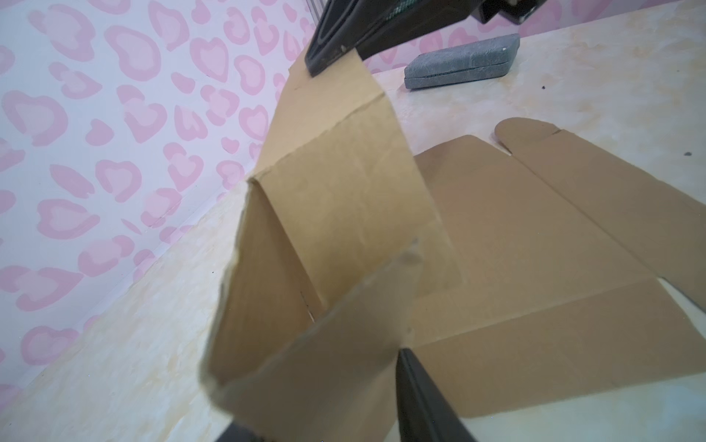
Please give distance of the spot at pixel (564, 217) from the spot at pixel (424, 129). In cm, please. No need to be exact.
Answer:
It's about 21 cm.
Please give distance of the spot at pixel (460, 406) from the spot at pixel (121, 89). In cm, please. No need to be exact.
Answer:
It's about 58 cm.
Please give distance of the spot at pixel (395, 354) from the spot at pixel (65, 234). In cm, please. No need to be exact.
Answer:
It's about 53 cm.
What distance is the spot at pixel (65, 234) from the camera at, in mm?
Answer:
Approximately 377 mm.
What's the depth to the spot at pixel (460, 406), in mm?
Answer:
Around 140 mm.
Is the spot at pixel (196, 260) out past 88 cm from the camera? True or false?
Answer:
False
